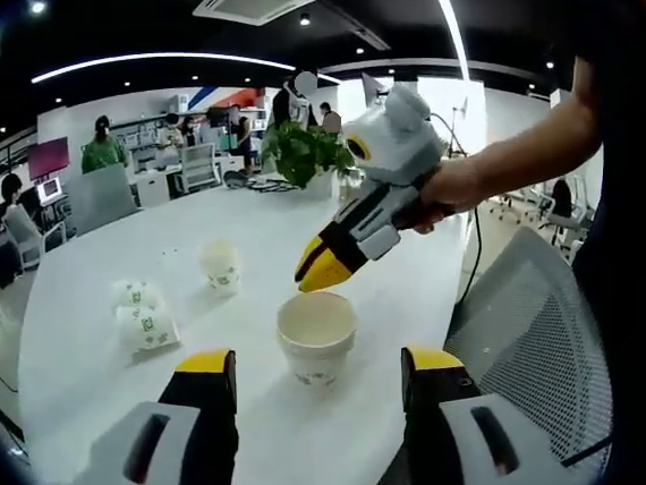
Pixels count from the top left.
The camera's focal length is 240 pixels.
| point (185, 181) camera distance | 256.3 centimeters |
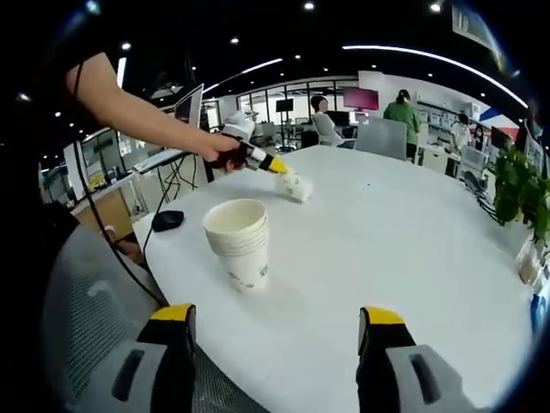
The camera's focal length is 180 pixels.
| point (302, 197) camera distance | 44.6 centimeters |
